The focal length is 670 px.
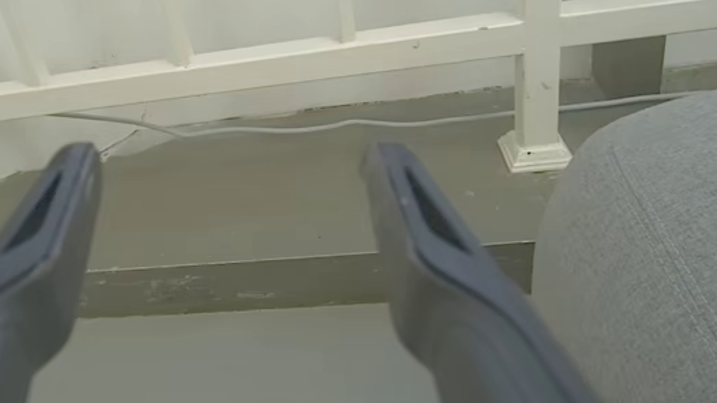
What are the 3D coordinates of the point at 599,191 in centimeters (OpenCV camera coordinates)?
(13.7, -0.8, 42.9)

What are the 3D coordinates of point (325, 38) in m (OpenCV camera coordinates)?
(-0.036, -0.186, 0.759)

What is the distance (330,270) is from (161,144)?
38.7 centimetres

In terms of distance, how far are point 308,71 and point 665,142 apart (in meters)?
0.418

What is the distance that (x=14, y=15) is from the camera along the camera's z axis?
0.709 metres

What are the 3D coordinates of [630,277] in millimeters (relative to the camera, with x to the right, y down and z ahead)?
(132, 36, 375)

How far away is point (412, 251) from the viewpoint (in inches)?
3.58

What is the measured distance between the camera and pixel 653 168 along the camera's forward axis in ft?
1.332

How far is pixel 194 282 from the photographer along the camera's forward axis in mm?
763

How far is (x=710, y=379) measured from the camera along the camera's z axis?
312mm

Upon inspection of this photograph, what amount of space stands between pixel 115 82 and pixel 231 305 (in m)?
0.299

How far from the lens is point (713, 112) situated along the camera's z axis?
42.3cm

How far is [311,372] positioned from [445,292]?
2.140 feet

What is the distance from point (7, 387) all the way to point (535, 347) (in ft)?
0.190

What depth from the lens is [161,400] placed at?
2.285 feet

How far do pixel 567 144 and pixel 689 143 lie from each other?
0.453 meters

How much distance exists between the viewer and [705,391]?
312 millimetres

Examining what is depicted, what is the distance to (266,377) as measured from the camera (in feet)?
2.338
